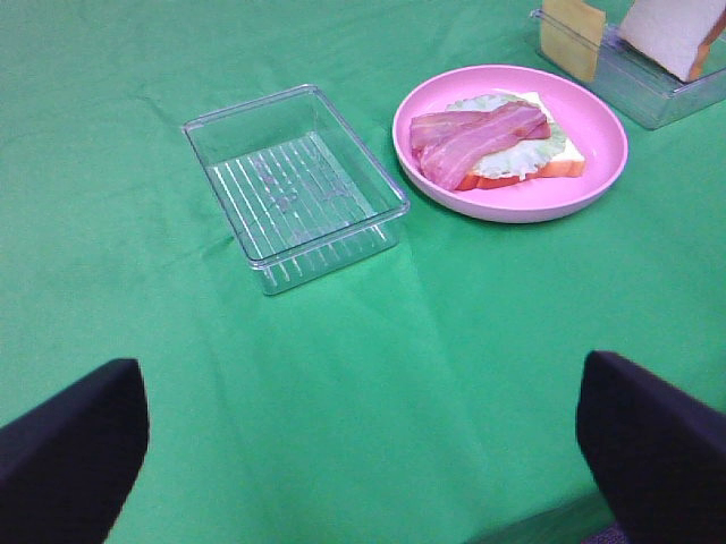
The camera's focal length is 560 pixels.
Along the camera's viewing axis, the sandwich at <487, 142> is 0.506 meters out.
